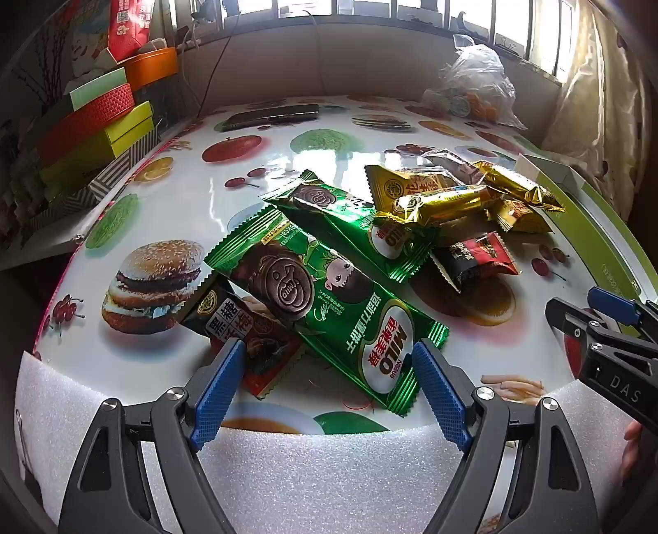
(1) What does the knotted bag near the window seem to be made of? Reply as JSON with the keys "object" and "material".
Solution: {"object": "knotted bag", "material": "clear plastic"}
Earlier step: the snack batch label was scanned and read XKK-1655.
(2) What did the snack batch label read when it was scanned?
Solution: XKK-1655
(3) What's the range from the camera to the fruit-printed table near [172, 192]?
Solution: Around 0.223 metres.
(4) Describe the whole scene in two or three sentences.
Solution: A table with a glossy cover printed with food pictures holds a pile of wrapped snacks in green, gold and dark packaging. Colorful boxes are stacked on the left, and a clear plastic bag sits at the back near a barred window. Black gripper jaws with blue pads reach in from the bottom, and part of another similar device shows on the right.
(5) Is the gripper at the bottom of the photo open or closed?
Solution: The gripper is open.
